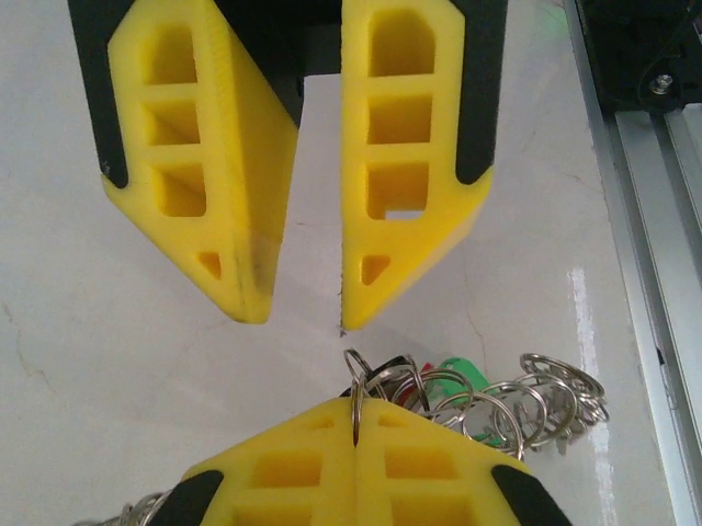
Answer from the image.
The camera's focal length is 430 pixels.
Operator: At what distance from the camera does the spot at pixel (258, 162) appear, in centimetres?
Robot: 9.3 cm
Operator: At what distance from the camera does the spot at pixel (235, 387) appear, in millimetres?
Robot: 246 mm
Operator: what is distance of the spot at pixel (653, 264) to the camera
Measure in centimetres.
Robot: 24.5 cm
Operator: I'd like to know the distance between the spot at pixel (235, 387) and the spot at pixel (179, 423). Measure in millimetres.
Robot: 36 mm
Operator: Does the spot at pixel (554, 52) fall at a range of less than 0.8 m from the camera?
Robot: Yes
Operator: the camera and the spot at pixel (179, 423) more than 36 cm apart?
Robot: No
